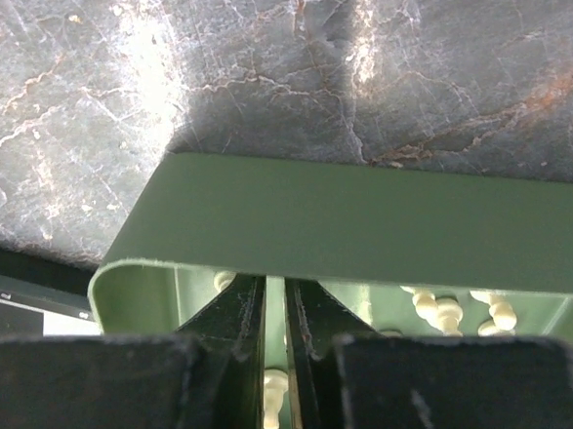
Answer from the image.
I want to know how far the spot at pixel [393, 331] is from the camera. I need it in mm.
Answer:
202
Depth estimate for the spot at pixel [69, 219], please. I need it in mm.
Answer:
168
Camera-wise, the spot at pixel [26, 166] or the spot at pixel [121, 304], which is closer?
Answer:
spot at pixel [121, 304]
